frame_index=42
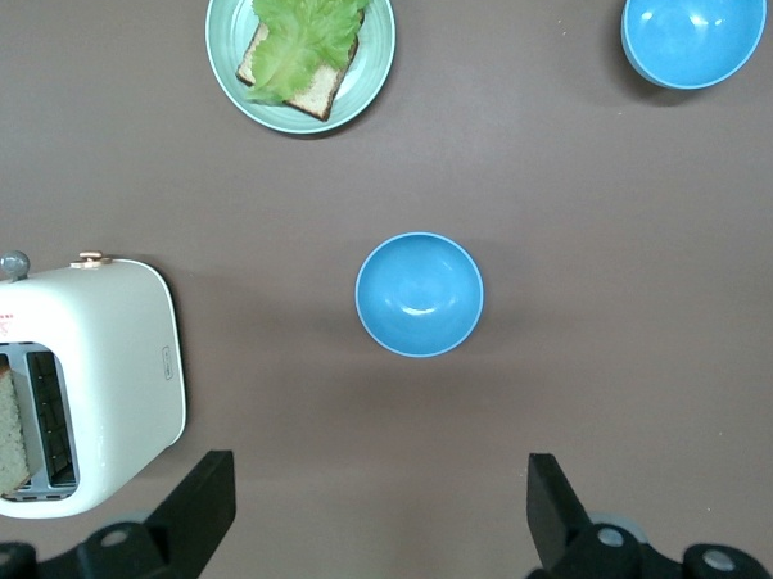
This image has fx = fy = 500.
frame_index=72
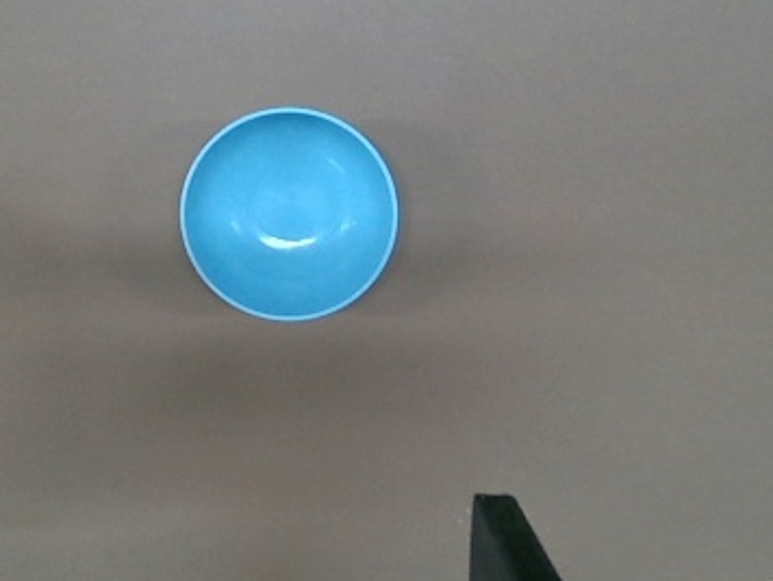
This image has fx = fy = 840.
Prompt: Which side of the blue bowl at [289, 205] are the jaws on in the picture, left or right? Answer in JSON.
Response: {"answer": "left"}

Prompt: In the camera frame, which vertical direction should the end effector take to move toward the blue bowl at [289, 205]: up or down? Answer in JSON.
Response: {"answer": "up"}

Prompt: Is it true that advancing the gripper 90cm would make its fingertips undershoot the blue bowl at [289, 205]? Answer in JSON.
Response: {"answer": false}

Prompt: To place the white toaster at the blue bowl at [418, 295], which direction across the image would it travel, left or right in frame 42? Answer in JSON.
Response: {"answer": "right"}

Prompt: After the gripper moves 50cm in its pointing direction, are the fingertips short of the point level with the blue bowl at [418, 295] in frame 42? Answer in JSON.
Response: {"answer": false}

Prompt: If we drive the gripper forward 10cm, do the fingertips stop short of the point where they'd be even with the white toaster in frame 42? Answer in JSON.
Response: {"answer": true}

